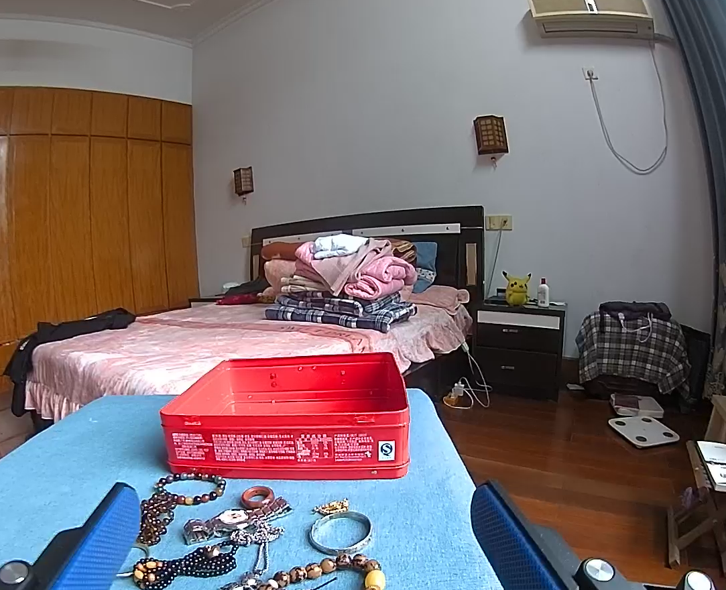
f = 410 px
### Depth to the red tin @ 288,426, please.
35.0 cm

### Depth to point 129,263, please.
327.6 cm

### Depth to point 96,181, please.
295.1 cm

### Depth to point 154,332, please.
158.3 cm

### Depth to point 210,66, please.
363.7 cm

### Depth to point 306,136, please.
312.4 cm

